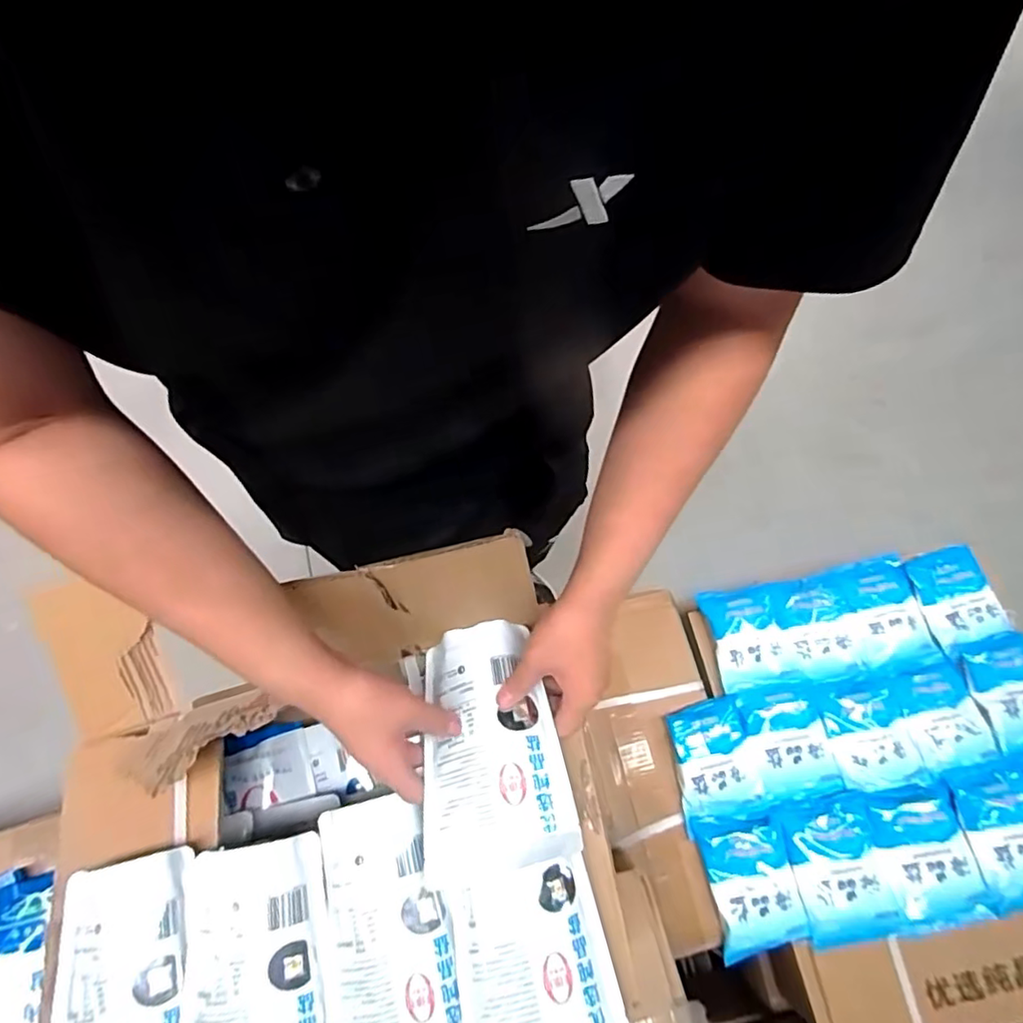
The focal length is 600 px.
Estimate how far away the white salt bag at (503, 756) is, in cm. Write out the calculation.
Opposite edges: (451, 630), (507, 871)
Physical size: about 20.8 cm
Size in the image = sqrt((507 - 451)^2 + (871 - 630)^2) = 247 px
Depth = focal length * physical size / size in the image = 600 * 20.8 / 247 = 50.5 cm
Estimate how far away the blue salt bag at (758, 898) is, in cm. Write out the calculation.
Opposite edges: (734, 818), (767, 951)
Physical size: about 17.9 cm
Size in the image = sqrt((767 - 734)^2 + (951 - 818)^2) = 137 px
Depth = focal length * physical size / size in the image = 600 * 17.9 / 137 = 78.4 cm
